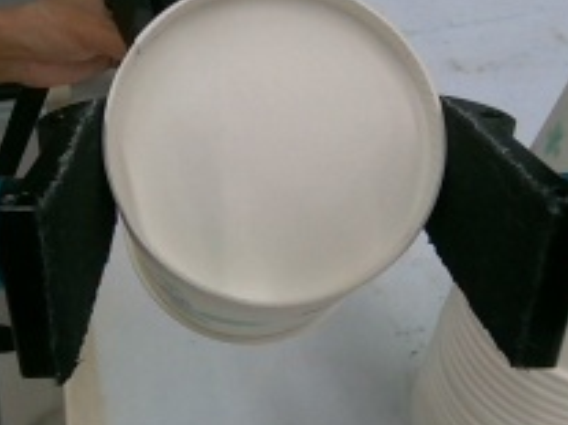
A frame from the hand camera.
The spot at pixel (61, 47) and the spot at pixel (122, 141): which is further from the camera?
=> The spot at pixel (61, 47).
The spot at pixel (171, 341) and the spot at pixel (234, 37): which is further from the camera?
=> The spot at pixel (171, 341).
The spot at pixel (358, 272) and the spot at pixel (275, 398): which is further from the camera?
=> The spot at pixel (275, 398).
